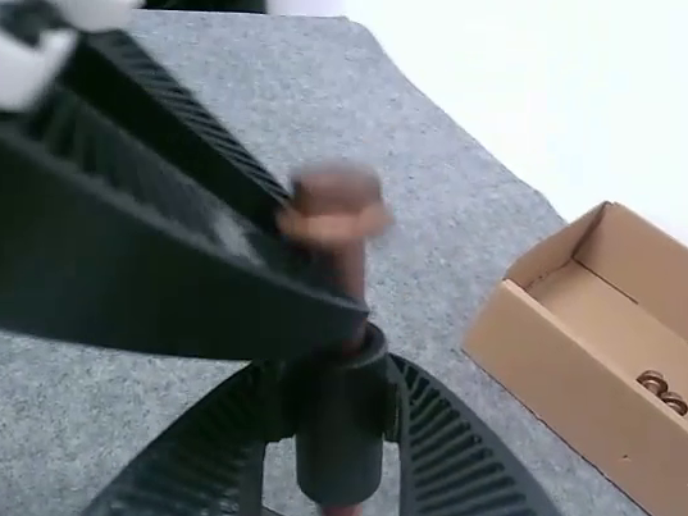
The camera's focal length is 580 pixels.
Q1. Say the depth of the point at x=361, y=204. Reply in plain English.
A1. The depth is 4.4 in.

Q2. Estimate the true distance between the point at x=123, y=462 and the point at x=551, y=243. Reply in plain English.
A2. Approximately 12.2 in.

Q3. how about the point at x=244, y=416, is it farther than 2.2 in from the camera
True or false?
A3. true

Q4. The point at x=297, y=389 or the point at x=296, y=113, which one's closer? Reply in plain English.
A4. It looks like the point at x=297, y=389 is nearer.

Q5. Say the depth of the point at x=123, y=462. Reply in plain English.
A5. I'd say 11.1 in.

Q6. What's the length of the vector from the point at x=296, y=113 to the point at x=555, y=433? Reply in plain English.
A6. Roughly 14.2 in.

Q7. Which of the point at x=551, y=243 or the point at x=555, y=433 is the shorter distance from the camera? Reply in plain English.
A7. Going with the point at x=555, y=433.

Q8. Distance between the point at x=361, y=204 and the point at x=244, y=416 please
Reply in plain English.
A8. Looks like 1.8 in.

